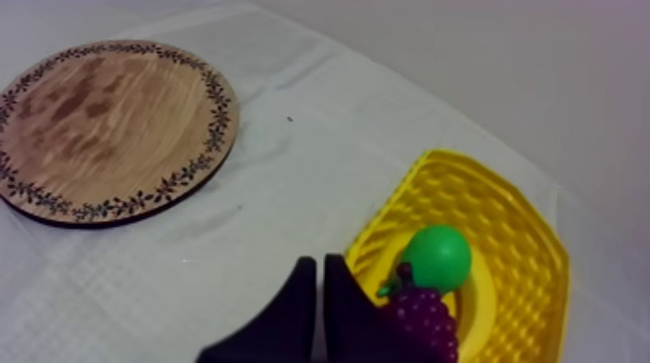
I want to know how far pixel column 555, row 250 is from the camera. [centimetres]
It's roughly 30 centimetres from the lens.
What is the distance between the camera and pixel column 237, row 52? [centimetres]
That's 51 centimetres.
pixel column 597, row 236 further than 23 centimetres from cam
Yes
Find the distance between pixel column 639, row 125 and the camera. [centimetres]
46 centimetres or so.
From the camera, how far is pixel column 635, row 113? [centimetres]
Its depth is about 46 centimetres.
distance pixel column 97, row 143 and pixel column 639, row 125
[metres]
0.76 metres
